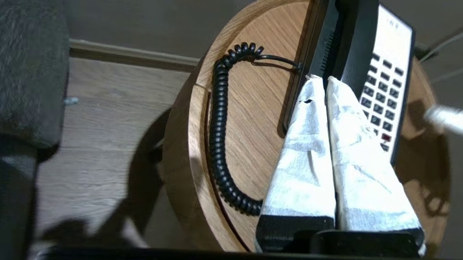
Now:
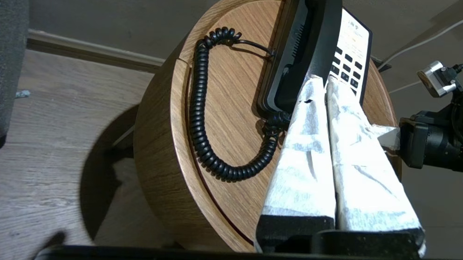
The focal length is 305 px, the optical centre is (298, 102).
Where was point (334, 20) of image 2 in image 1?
[369, 22]
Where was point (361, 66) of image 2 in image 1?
[403, 72]
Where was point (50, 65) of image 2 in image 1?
[93, 72]
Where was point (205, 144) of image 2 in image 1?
[226, 179]
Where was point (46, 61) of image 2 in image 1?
[89, 67]
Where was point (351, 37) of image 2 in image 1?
[390, 39]
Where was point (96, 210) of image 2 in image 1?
[142, 209]
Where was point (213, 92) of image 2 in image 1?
[235, 117]
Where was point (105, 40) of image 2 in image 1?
[140, 45]
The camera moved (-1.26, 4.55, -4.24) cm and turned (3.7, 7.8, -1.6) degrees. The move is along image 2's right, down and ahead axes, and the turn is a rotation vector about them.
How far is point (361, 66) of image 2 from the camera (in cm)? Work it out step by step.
Match in image 1: (403, 72)
Lens distortion: small
Corrected for the turn = (403, 72) rotated by (-3.7, -7.8, 1.6) degrees = (359, 95)
Disparity in y = 95 - 66 = 29 px
Pixels from centre = 95 - 102 = -7 px
Depth = (focal length × move down - pixels from centre × move ahead) / disparity = (305 × 4.55 - (-7) × (-4.24)) / 29 = (1387.75 - 29.68) / 29 = 1358.07 / 29 = 46.8 cm
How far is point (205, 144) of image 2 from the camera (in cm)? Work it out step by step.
Match in image 1: (226, 179)
Lens distortion: small
Corrected for the turn = (226, 179) rotated by (-3.7, -7.8, 1.6) degrees = (176, 201)
Disparity in y = 201 - 144 = 57 px
Pixels from centre = 201 - 102 = 99 px
Depth = (focal length × move down - pixels from centre × move ahead) / disparity = (305 × 4.55 - 99 × (-4.24)) / 57 = (1387.75 - (-419.76)) / 57 = 1807.51 / 57 = 31.7 cm
